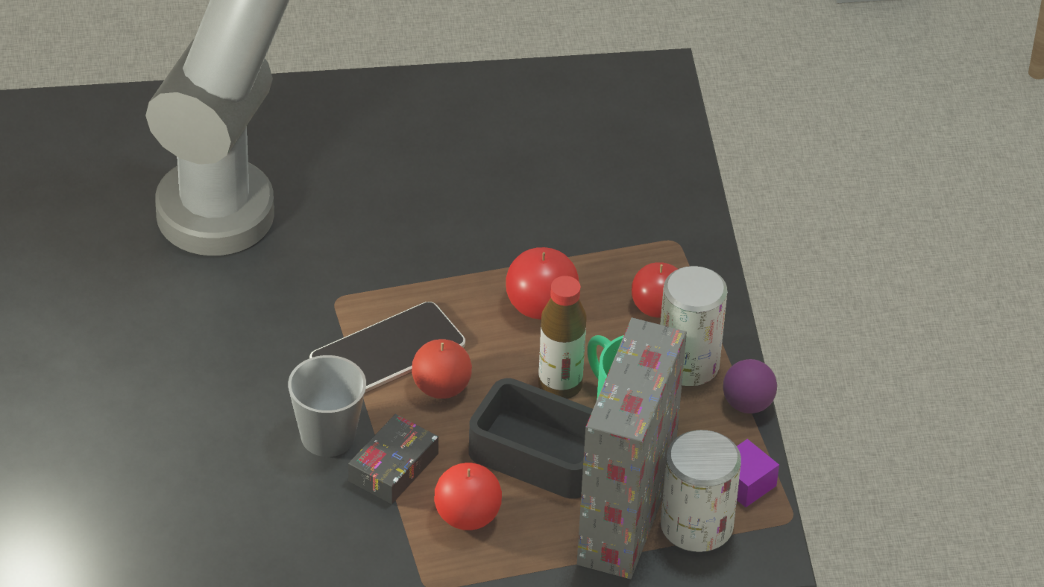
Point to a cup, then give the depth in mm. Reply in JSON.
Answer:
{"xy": [327, 403], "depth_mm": 3552}

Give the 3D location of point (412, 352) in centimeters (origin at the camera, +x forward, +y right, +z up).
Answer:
(362.2, -11.5, -6.3)

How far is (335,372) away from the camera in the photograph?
352.6 centimetres

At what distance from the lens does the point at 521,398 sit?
3553 millimetres

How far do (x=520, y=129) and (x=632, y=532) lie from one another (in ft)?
2.185

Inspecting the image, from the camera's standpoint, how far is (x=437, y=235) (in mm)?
3757

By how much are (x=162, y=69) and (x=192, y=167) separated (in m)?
1.312

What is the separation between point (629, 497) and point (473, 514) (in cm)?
17.7

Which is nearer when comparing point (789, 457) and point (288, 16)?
point (789, 457)

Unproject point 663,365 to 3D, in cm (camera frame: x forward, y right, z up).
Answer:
(334.6, 13.8, -7.0)

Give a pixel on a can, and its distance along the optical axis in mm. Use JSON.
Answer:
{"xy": [698, 317], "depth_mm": 3530}

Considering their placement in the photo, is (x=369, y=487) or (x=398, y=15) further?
(x=398, y=15)

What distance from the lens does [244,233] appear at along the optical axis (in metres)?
3.711

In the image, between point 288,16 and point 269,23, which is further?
point 288,16

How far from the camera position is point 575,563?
135.42 inches

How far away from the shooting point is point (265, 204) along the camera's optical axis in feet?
12.246

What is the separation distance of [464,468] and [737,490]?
0.274 m

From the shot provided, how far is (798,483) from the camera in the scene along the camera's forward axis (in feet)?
14.572

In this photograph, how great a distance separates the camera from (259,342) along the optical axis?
3638 millimetres
